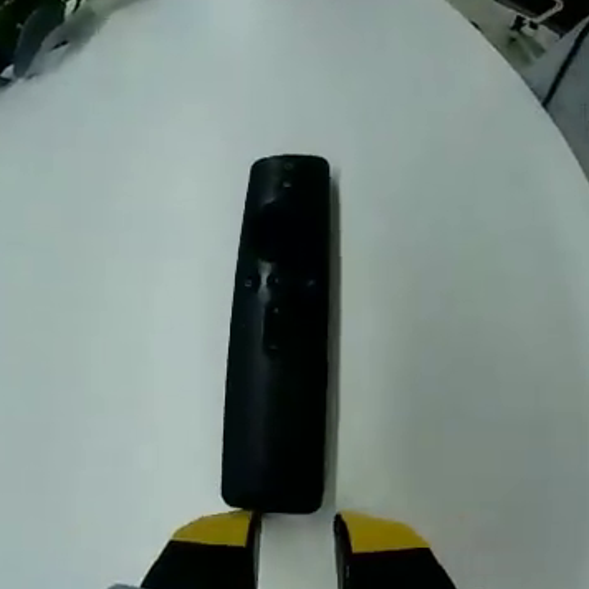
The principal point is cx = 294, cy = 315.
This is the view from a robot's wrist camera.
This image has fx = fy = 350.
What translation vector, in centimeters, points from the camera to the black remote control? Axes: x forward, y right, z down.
[12.5, -0.8, -0.1]
